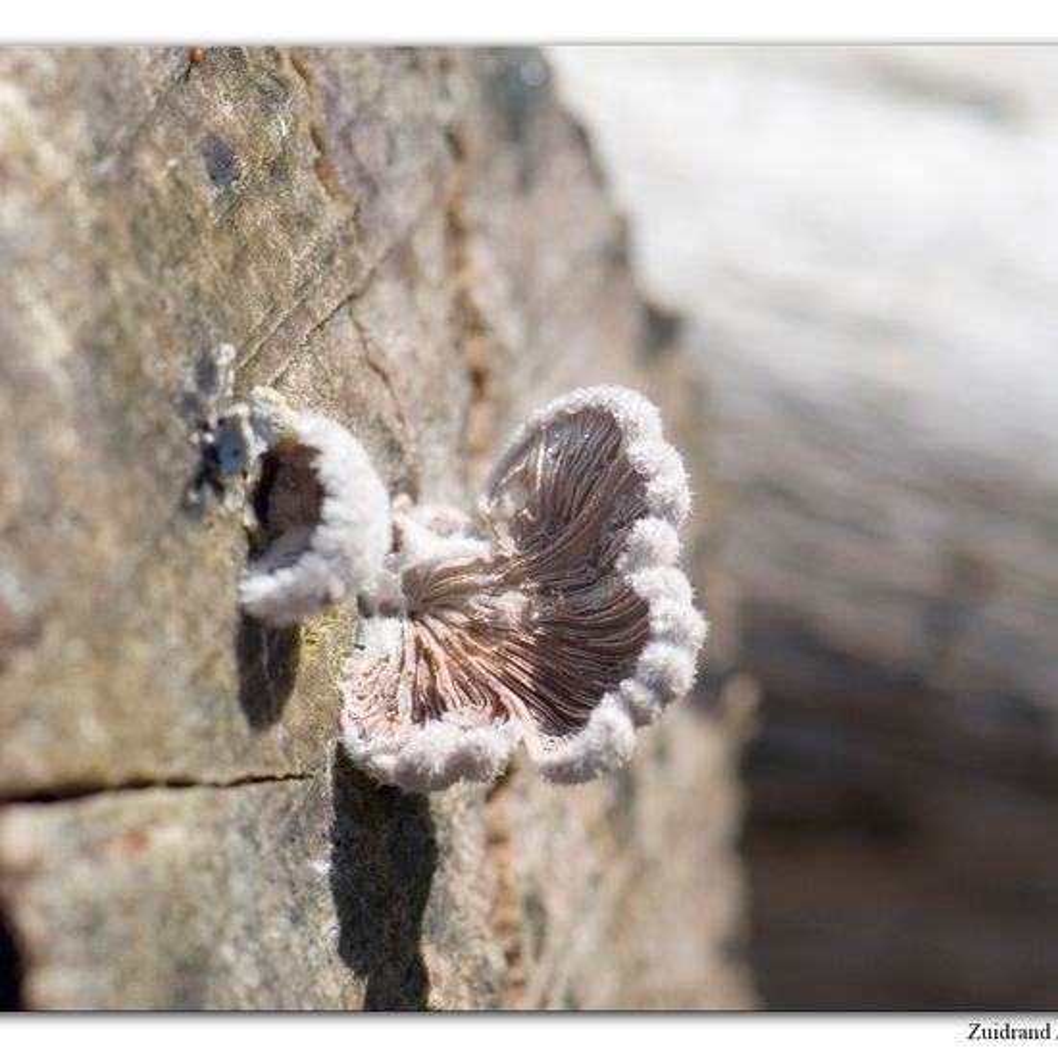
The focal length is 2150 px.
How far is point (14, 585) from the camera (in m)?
0.083
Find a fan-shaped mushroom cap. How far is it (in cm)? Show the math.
Location: (535, 610)
Edges: (408, 787), (658, 418)
Size in the image = √((658 - 408)² + (787 - 418)²) = 446 px
Actual size ≈ 2.1 cm
Depth = focal length · actual size / size in the image = 2150 · 2.1 / 446 = 10.1 cm
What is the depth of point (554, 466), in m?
0.104
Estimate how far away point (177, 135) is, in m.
0.091
